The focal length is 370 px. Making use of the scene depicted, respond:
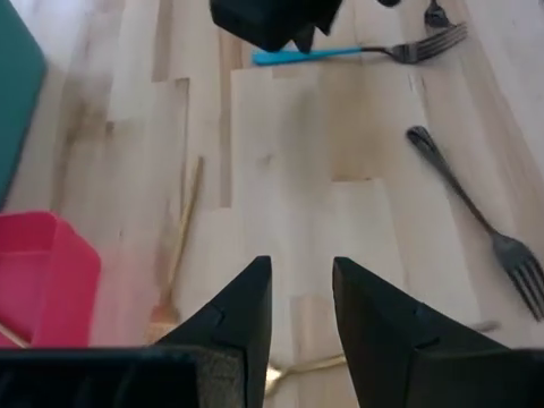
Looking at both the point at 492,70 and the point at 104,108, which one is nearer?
the point at 492,70

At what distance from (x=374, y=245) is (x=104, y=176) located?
255 mm

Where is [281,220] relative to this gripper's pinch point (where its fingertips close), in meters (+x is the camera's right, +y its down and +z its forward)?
(-0.001, -0.006, 0.198)

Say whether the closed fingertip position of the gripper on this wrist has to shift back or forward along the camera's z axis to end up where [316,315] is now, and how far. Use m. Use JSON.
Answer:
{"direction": "forward", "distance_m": 0.163}

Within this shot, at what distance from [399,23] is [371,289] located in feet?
1.23

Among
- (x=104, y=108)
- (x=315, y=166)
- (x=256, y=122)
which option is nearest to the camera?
(x=315, y=166)

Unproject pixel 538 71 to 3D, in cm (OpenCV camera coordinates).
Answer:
(24.2, -12.0, 33.3)

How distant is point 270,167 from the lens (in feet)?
1.08

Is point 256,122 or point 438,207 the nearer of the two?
point 438,207

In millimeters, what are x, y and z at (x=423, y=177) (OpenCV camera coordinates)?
(126, -22, 306)

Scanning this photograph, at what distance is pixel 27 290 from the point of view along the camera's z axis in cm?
31.1

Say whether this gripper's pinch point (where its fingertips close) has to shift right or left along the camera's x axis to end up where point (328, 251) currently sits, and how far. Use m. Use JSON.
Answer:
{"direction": "right", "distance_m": 0.035}

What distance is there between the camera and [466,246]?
0.914ft

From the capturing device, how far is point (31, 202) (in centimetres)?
34.8

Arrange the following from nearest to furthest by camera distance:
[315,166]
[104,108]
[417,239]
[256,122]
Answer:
[417,239] < [315,166] < [256,122] < [104,108]

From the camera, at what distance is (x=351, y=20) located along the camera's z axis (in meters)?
0.39

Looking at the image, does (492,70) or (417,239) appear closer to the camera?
(417,239)

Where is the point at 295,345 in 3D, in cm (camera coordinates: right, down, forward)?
(1.7, 10.3, 26.6)

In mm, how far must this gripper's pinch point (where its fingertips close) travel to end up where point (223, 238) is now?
204

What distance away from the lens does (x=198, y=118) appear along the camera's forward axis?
362mm

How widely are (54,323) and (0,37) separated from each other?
282 mm

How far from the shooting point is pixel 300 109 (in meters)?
0.35

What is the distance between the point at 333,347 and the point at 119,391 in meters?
0.25

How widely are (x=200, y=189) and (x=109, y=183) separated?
0.09 m

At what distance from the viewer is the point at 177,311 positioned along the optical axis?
287 millimetres

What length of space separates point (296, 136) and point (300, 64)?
0.289ft

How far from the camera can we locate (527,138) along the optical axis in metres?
0.31
